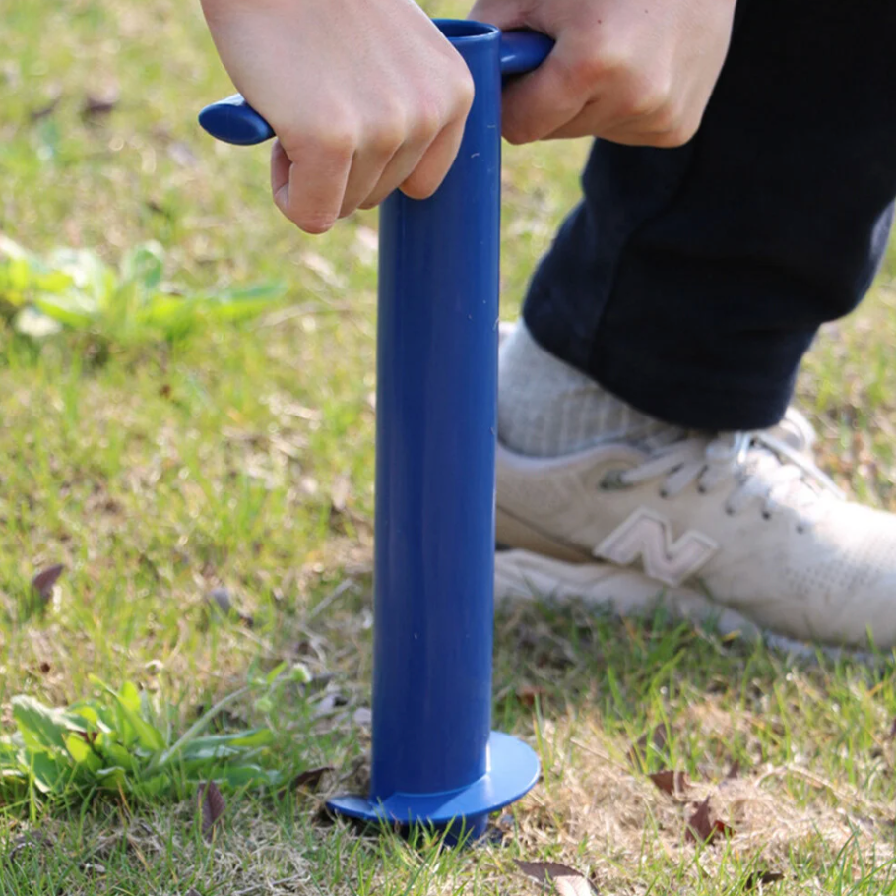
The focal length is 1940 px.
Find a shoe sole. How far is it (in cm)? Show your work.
Position in the image: (607, 590)
Endpoints: (494, 564), (758, 629)
Span in the image = √((758 - 494)² + (629 - 564)²) = 272 px
Physical span ≈ 14.9 cm
Distance = focal length × physical span / span in the image = 1940 × 14.9 / 272 = 106.3 cm
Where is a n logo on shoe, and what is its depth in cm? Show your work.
Position in the image: (657, 547)
Endpoints: (606, 538), (711, 556)
Span in the image = √((711 - 606)² + (556 - 538)²) = 107 px
Physical span ≈ 5.8 cm
Distance = focal length × physical span / span in the image = 1940 × 5.8 / 107 = 105.2 cm
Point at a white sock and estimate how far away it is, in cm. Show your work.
Position in the image: (563, 407)
Endpoints: (498, 379), (664, 446)
Span in the image = √((664 - 498)² + (446 - 379)²) = 179 px
Physical span ≈ 9.7 cm
Distance = focal length × physical span / span in the image = 1940 × 9.7 / 179 = 105.1 cm
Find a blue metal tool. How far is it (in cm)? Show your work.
Position in the image: (436, 475)
Endpoints: (436, 823), (442, 20)
Span in the image = √((442 - 436)² + (823 - 20)²) = 803 px
Physical span ≈ 33.9 cm
Distance = focal length × physical span / span in the image = 1940 × 33.9 / 803 = 81.9 cm
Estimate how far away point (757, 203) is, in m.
0.957
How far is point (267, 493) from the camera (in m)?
1.123
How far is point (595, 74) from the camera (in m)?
0.810
